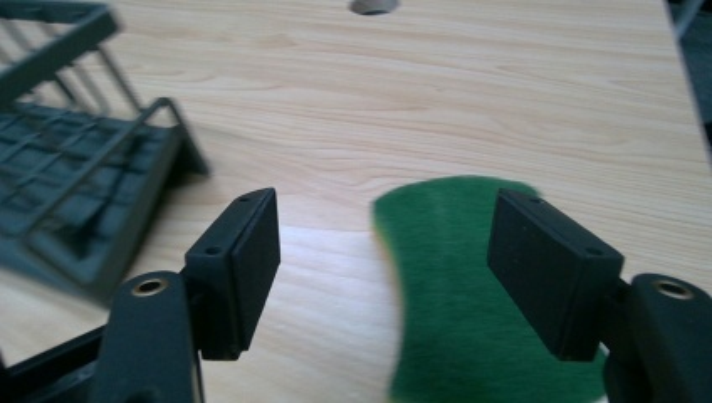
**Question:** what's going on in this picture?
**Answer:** a black two-fingered gripper is over a light wood-look table with a green scrubbing sponge between its fingers and a dark wire rack off to the left.

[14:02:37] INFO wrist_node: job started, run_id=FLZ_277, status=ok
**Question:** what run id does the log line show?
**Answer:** the run id is FLZ_277.

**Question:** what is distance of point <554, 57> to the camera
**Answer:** 27.7 centimetres

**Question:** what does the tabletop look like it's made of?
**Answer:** it looks like light wood or a wood-effect laminate.

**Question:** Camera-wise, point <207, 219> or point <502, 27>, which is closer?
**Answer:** Point <207, 219>

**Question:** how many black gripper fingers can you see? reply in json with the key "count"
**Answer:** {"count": 2}

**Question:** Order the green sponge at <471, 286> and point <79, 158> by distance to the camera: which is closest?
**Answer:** The green sponge at <471, 286>

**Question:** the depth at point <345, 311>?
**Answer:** 16.6 centimetres

